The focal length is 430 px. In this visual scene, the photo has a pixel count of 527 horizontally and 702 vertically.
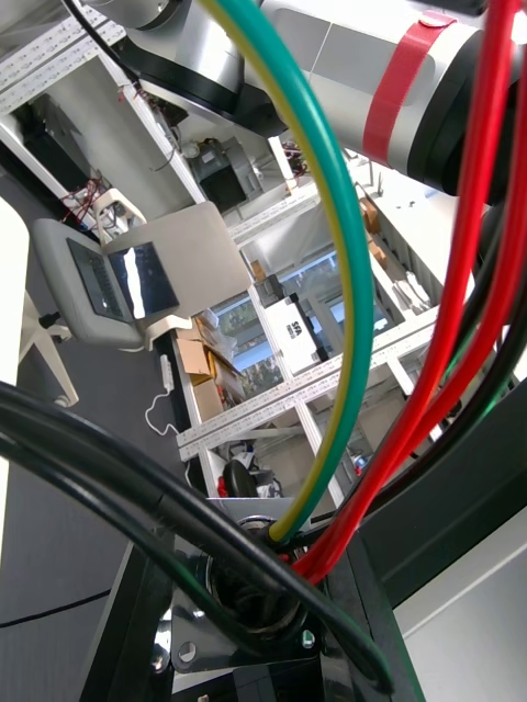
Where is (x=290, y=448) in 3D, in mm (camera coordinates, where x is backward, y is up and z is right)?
(-2989, -686, 212)

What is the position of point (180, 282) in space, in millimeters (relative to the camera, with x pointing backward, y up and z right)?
(-1728, 269, -317)

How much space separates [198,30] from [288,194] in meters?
3.206

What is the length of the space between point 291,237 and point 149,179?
4.374 feet

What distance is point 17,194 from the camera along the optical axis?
212.4 cm

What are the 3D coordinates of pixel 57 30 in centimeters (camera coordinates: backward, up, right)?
(-191.8, 144.2, -91.0)

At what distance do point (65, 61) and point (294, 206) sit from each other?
6.043 ft

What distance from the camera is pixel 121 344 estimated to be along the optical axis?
4.975 feet

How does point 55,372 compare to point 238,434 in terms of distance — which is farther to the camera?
point 238,434

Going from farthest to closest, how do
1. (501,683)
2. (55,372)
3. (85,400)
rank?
(85,400), (55,372), (501,683)

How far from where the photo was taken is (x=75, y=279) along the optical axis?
137.0cm

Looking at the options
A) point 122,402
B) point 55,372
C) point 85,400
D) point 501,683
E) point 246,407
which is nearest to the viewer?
point 501,683

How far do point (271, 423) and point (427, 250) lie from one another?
1.725 metres

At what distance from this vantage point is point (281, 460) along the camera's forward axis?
2.956 m

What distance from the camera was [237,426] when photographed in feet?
8.505

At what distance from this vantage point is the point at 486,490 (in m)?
0.165

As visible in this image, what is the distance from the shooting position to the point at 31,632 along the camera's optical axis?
3.909 feet

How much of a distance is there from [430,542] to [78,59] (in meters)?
2.501

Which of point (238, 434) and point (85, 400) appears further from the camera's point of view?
point (238, 434)

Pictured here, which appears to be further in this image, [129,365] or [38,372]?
[129,365]

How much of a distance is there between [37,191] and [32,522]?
69.41 inches

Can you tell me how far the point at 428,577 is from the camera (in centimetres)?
16.4

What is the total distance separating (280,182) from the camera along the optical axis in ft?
10.423
